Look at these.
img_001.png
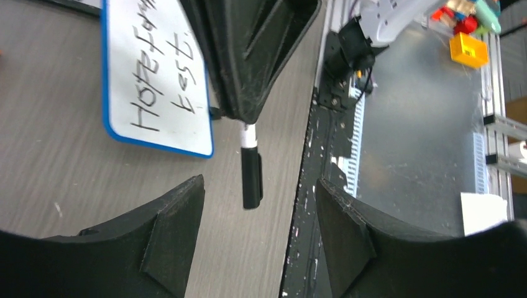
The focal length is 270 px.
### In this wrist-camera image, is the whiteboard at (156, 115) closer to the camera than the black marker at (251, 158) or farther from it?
farther

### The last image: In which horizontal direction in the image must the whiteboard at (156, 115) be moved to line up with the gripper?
right

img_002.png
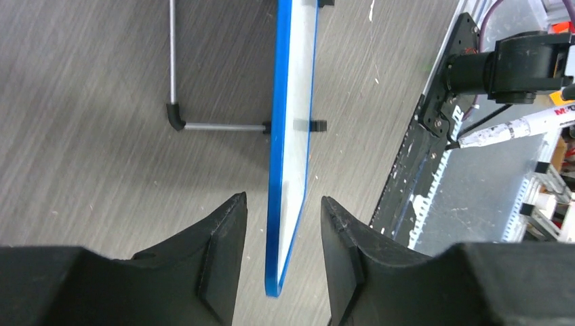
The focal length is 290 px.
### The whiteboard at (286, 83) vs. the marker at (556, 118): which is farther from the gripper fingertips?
marker

